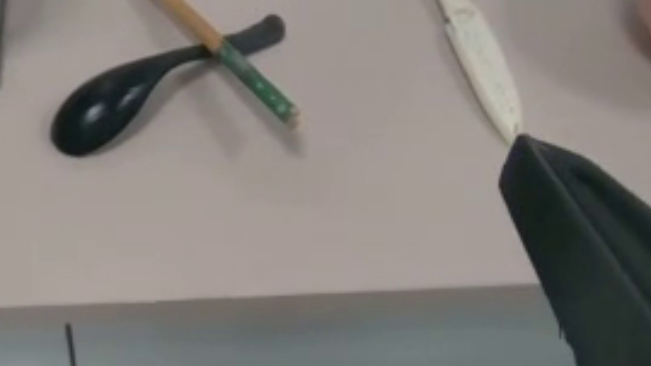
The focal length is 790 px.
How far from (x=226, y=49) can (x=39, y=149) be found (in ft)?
0.390

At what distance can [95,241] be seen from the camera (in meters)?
0.372

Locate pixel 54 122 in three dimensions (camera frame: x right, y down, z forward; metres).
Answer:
(-0.142, -0.032, 0.402)

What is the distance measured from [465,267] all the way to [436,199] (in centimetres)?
4.4

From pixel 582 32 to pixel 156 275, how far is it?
0.336 metres

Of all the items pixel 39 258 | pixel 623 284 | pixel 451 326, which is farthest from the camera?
pixel 451 326

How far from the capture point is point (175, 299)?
35.8cm

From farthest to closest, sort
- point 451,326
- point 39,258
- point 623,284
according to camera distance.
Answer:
point 451,326
point 39,258
point 623,284

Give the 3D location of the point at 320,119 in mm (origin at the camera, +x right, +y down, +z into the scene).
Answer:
(-5, -35, 458)

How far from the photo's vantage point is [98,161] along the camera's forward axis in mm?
406

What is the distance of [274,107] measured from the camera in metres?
0.418

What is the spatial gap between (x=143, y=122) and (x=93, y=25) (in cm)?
9.5

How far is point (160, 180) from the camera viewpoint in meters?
0.406

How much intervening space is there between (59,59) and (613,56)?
0.344 meters

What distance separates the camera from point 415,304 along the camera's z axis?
0.395 meters

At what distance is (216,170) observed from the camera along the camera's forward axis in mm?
417

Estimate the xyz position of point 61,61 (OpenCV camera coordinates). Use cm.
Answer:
(-15.7, -7.3, 45.5)

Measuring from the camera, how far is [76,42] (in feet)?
1.540

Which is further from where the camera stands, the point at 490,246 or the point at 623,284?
the point at 490,246

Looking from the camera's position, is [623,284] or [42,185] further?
[42,185]

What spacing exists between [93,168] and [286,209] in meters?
0.103

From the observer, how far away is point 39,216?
37.6 centimetres

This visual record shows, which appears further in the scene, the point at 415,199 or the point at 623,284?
the point at 415,199
